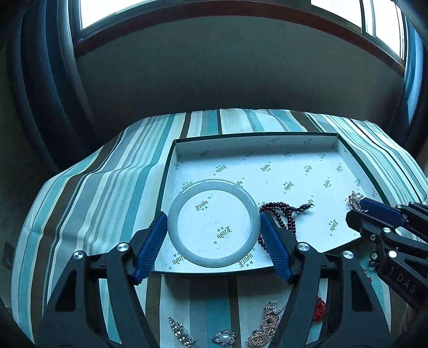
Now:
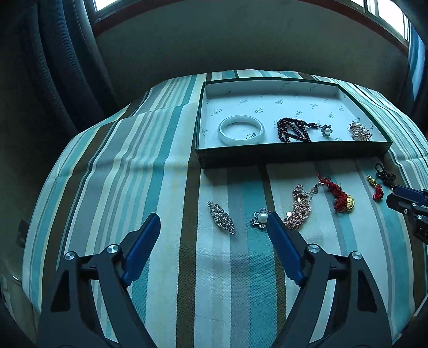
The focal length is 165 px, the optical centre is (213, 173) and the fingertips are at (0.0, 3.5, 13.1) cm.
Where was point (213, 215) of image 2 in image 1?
[174, 331]
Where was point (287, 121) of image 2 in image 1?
[271, 207]
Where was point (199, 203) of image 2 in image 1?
[160, 314]
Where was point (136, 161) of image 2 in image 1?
[97, 245]
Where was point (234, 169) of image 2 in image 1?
[199, 280]
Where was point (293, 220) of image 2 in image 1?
[257, 341]
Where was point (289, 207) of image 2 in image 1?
[256, 325]
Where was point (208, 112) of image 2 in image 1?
[176, 185]
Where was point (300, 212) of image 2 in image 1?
[266, 332]
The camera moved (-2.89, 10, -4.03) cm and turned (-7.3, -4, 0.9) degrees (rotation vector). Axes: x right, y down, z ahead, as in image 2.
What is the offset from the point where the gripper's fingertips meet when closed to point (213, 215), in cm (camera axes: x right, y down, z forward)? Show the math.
Same point in image 1: (174, 331)
Lens distortion: too large to triangulate
Estimated depth ≈ 16.5 cm
Right of the camera = (x - centre x) × depth / focal length = (213 - 213) × 16.5 / 165 = 0.0 cm
Down from the camera = (y - centre y) × depth / focal length = (215 - 173) × 16.5 / 165 = 4.2 cm
Offset = (right, down, depth) - fingertips = (0.0, 4.2, 16.5) - (0.0, 3.5, 13.1) = (0.0, 0.7, 3.4) cm
Between the fingers? no
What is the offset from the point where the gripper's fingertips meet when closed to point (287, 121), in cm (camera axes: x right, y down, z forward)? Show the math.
Same point in image 1: (271, 207)
Lens distortion: too large to triangulate
Estimated depth ≈ 23.3 cm
Right of the camera ≈ 11.6 cm
Down from the camera ≈ -8.3 cm
Offset = (right, down, depth) - fingertips = (11.6, -8.3, 23.3) - (0.0, 3.5, 13.1) = (11.6, -11.8, 10.2) cm
Between the fingers? no
